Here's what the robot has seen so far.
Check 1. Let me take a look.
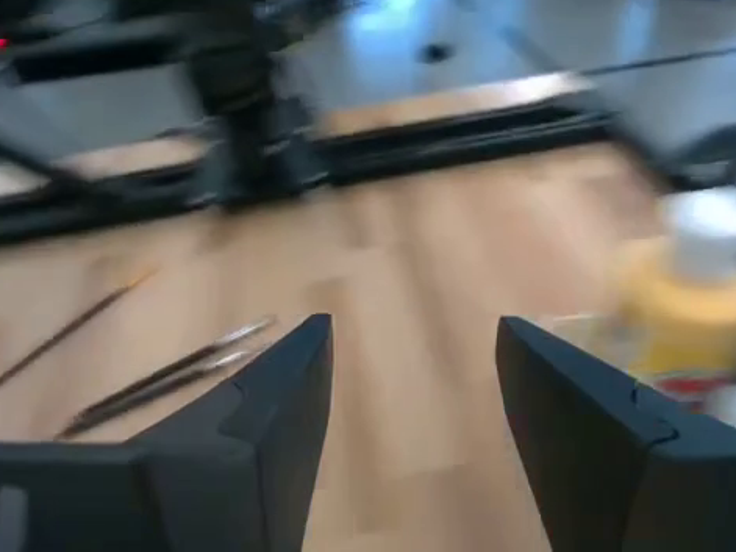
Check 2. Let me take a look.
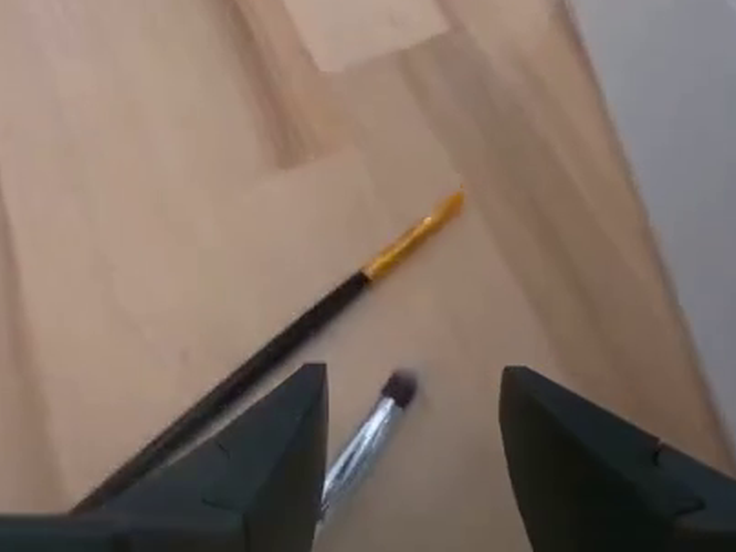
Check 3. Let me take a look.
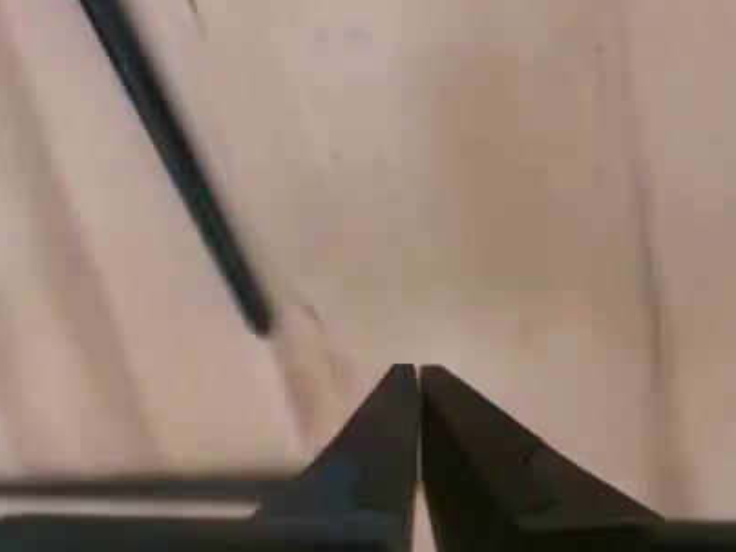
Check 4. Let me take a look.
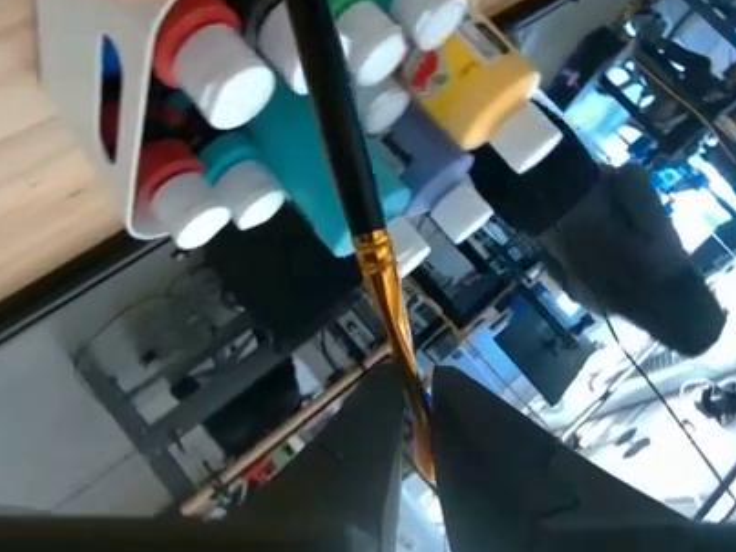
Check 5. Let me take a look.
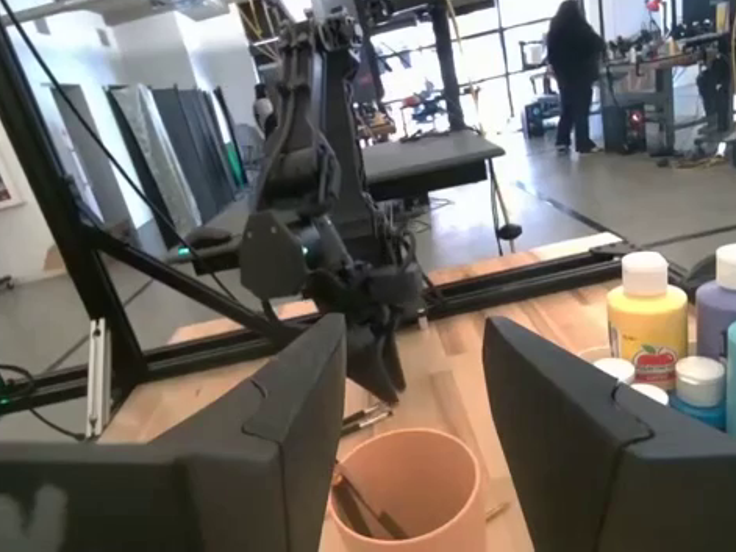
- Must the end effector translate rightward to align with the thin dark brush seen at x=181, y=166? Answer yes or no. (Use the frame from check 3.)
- No
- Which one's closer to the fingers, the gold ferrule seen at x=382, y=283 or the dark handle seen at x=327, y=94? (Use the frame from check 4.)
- The gold ferrule
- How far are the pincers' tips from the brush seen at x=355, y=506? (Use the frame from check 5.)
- ~8 inches
